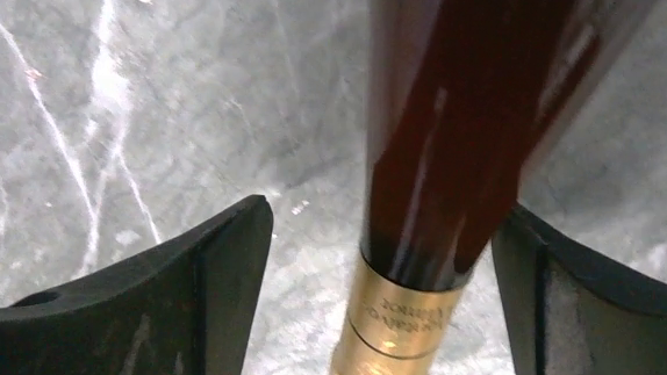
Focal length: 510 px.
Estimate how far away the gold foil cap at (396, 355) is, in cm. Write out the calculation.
Real span ≈ 2.5 cm
Edge pixels: (340, 337), (430, 366)
Span in the image = √((430 - 340)² + (366 - 337)²) = 95 px
Distance = focal length × real span / span in the image = 510 × 2.5 / 95 = 13.4 cm
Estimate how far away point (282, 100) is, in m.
0.150
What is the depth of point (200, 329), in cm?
9.7
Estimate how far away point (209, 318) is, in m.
0.101
